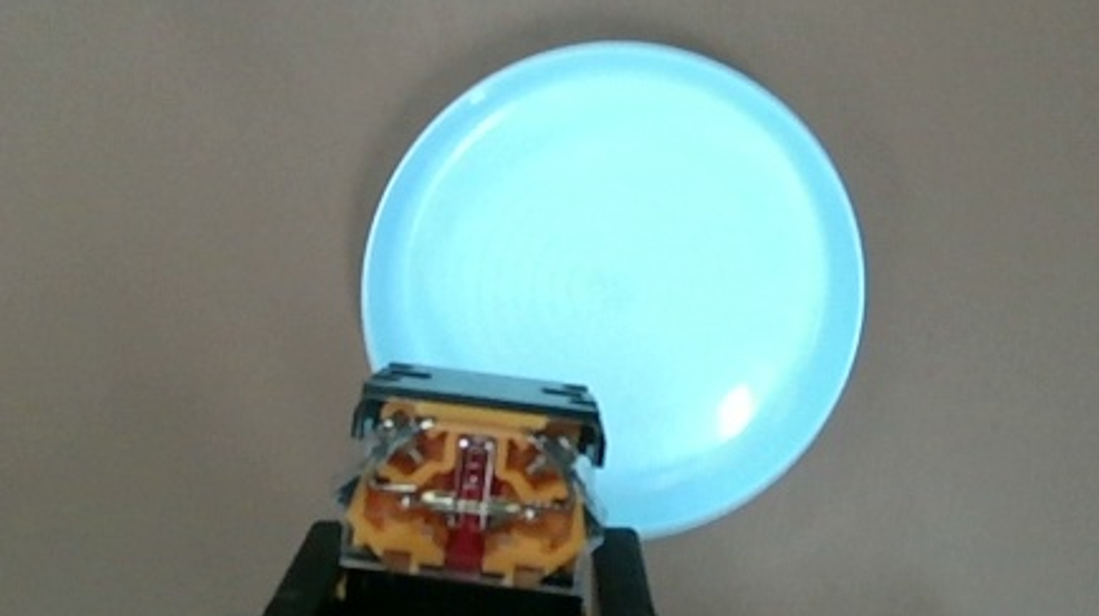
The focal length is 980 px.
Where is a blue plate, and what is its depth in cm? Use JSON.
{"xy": [617, 220], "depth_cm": 37.1}
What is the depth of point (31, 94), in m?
0.364
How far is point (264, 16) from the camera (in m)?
0.361
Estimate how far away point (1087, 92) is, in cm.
37.1
